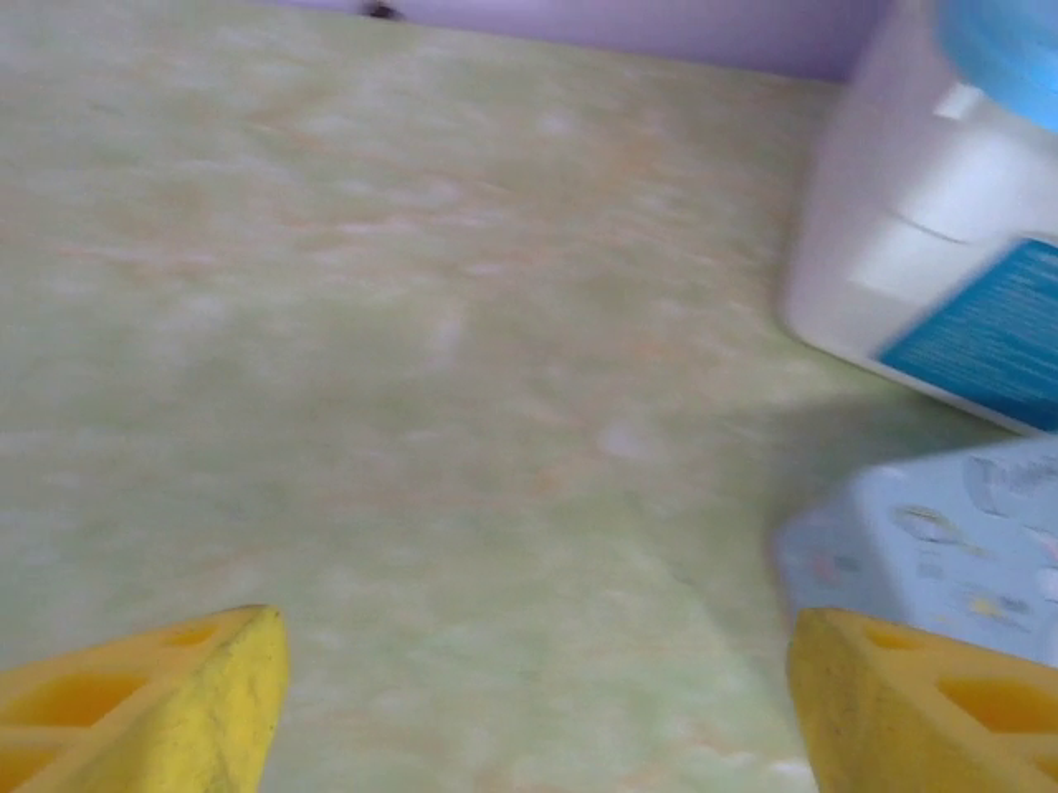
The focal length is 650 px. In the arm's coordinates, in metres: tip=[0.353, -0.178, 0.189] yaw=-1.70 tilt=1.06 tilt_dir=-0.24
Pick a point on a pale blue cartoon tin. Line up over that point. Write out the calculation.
Pale blue cartoon tin: at (928, 546)
Where the gripper would land: (445, 706)
Gap right in the image ~ 0.158 m
Gap up in the image ~ 0.049 m
Image right, in the arm's axes = (cos(yaw), sin(yaw)) = (cos(-1.70), sin(-1.70)) = (-0.129, -0.992)
Image up, in the arm's axes = (-sin(yaw), cos(yaw)) = (0.992, -0.129)
Move = gap right * image right + gap up * image up = 0.158 * (-0.129, -0.992) + 0.049 * (0.992, -0.129) = (0.028, -0.163) m
New position = tip + move = (0.353, -0.178) + (0.028, -0.163) = (0.381, -0.341) m
Length of the move = sqrt(0.028**2 + (-0.163)**2) = 0.165 m
Lined up before moving (within 0.02 m)? 0.165 >= 0.02, so no
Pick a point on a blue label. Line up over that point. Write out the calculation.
Blue label: at (992, 331)
Where the gripper would land: (445, 706)
Gap right in the image ~ 0.228 m
Gap up in the image ~ 0.154 m
Image right, in the arm's axes = (cos(yaw), sin(yaw)) = (cos(-1.70), sin(-1.70)) = (-0.129, -0.992)
Image up, in the arm's axes = (-sin(yaw), cos(yaw)) = (0.992, -0.129)
Move = gap right * image right + gap up * image up = 0.228 * (-0.129, -0.992) + 0.154 * (0.992, -0.129) = (0.123, -0.246) m
New position = tip + move = (0.353, -0.178) + (0.123, -0.246) = (0.476, -0.424) m
Length of the move = sqrt(0.123**2 + (-0.246)**2) = 0.275 m
Lined up before moving (within 0.02 m)? 0.275 >= 0.02, so no
